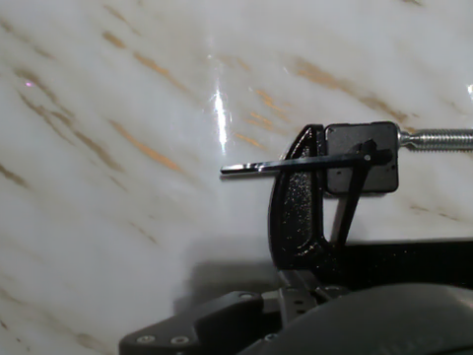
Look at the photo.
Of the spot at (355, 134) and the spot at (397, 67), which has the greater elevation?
the spot at (355, 134)
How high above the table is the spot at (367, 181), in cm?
around 2.8 cm
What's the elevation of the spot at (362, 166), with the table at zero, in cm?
around 3.3 cm
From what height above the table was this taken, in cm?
around 36.6 cm
